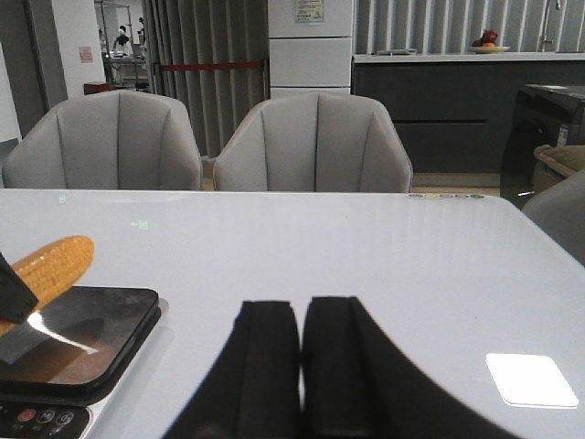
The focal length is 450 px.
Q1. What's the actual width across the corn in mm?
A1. 40 mm

